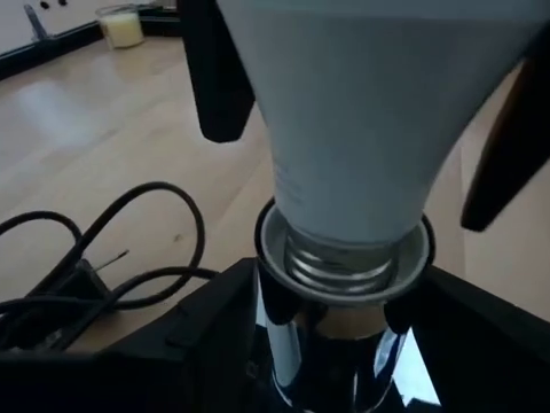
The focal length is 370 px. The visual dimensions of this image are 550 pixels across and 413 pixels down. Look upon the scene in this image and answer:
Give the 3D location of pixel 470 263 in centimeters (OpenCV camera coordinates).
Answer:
(9.7, 2.8, 17.7)

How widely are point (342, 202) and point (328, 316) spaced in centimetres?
3.4

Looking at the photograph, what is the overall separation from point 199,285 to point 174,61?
13.65 inches

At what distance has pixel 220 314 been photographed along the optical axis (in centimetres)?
7.1

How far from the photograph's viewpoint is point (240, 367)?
3.40 inches

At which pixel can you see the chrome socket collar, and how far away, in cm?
(269, 246), 9.0 cm

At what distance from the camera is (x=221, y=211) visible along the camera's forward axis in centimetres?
22.3

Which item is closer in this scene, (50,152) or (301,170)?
(301,170)

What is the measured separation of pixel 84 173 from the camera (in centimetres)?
26.6

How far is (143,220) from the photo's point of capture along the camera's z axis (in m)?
0.222

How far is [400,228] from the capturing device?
0.077 meters

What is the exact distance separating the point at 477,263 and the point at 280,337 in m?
0.124

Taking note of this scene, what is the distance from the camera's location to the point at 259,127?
0.998ft

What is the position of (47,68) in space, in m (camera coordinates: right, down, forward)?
(-0.274, -0.167, 0.460)

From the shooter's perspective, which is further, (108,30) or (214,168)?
(108,30)

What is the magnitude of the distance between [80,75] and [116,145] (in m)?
0.193

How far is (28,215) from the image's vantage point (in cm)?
22.4

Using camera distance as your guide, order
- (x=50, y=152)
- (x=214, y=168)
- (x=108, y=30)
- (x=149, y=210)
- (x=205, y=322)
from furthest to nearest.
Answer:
(x=108, y=30)
(x=50, y=152)
(x=214, y=168)
(x=149, y=210)
(x=205, y=322)
